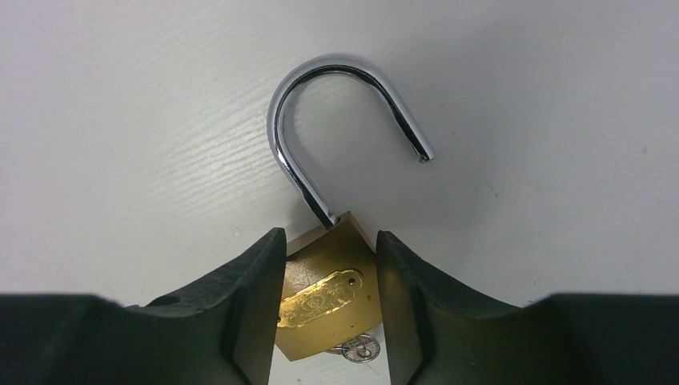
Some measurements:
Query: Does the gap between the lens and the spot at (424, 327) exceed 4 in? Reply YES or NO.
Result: NO
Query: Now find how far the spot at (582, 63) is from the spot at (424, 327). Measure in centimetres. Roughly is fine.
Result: It's about 12 cm.
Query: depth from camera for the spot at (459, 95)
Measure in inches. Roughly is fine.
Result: Looks like 5 in.
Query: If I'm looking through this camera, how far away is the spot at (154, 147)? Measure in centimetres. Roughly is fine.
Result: Roughly 15 cm from the viewpoint.
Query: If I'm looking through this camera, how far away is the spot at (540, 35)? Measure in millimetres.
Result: 129 mm, roughly.
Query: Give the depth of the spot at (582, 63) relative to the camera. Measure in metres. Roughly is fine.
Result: I'd say 0.13 m.
